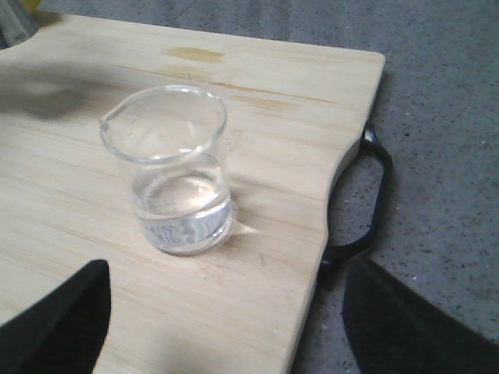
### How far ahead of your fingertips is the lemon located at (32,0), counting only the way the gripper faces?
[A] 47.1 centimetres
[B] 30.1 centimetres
B

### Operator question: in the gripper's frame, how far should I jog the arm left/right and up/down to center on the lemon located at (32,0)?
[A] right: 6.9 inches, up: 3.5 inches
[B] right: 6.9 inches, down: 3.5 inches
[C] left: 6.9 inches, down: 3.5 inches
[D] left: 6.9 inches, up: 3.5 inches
D

